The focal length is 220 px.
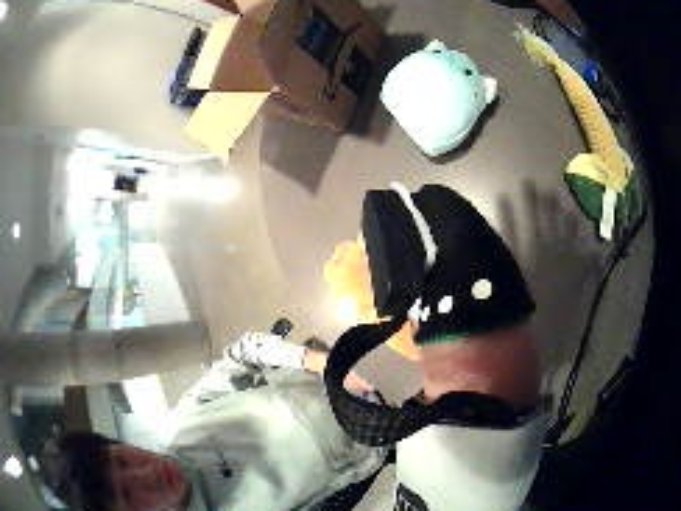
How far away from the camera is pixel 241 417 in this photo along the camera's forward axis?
1.165 feet

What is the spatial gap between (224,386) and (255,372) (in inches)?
4.23

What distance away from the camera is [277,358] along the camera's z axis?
1.703 feet

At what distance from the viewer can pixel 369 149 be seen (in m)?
0.31

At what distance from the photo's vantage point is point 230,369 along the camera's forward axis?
513mm

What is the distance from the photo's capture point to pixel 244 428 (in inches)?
12.90

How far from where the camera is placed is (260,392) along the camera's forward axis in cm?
45.2

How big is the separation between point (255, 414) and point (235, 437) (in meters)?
0.07

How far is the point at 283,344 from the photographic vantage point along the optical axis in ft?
1.78

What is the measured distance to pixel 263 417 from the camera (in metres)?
0.37

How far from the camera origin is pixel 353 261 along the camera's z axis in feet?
0.84

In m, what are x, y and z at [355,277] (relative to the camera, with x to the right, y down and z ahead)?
(0.018, 0.025, 0.251)

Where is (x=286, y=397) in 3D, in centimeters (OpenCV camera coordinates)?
(-10.9, 33.3, 43.8)

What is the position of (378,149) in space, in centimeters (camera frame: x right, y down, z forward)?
(6.0, -15.2, 29.9)
